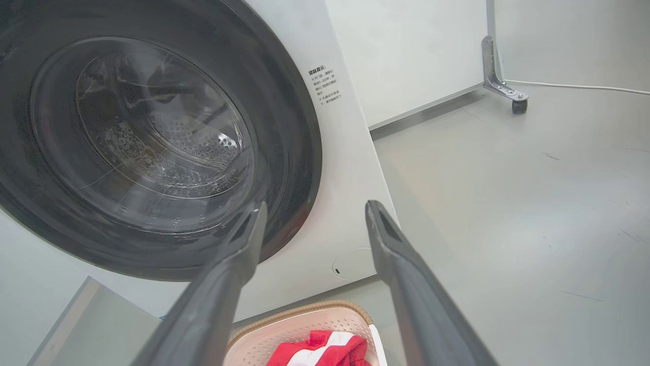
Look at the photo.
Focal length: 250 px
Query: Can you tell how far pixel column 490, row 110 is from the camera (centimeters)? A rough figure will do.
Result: 100
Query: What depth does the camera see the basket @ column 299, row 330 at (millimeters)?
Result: 488
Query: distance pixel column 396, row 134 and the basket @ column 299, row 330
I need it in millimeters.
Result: 969
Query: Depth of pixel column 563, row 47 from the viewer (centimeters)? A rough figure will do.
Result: 112
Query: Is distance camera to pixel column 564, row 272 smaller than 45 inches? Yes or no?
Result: yes
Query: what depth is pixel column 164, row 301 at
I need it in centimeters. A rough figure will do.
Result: 55
